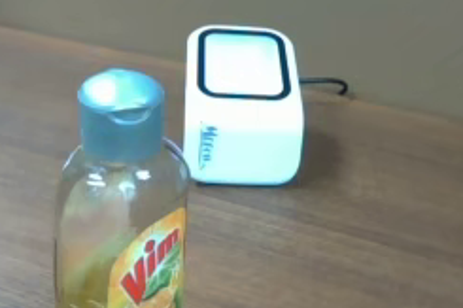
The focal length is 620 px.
Would cropping away the left half of this picture keep the bottle located at column 125, row 178 in view?
No.
A pointer held at the bottle located at column 125, row 178 should indicate the white barcode scanner located at column 242, row 138. Which way in the image does it aim horizontally, left or right?
Right.
